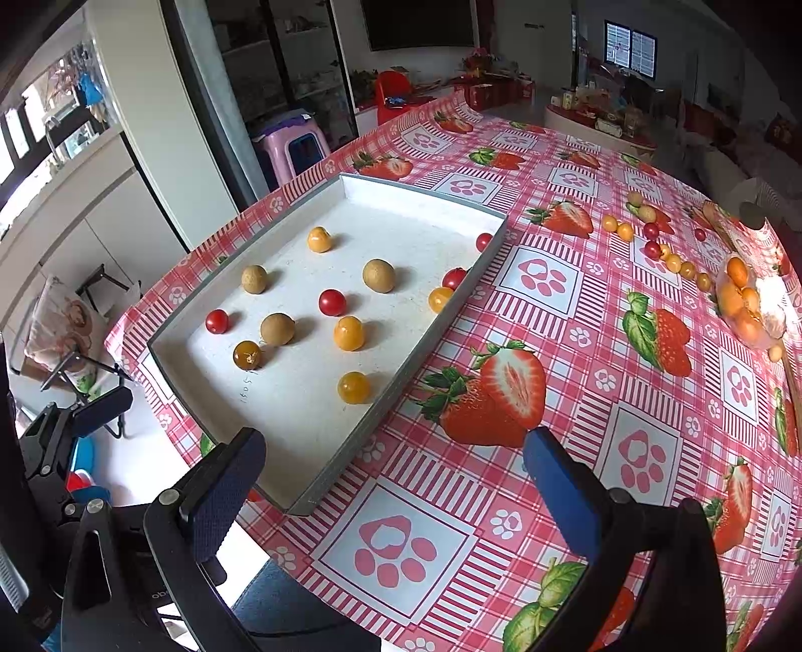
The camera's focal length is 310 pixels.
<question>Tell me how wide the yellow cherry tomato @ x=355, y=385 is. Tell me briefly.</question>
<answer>The yellow cherry tomato @ x=355, y=385 is approximately 2.1 cm in width.</answer>
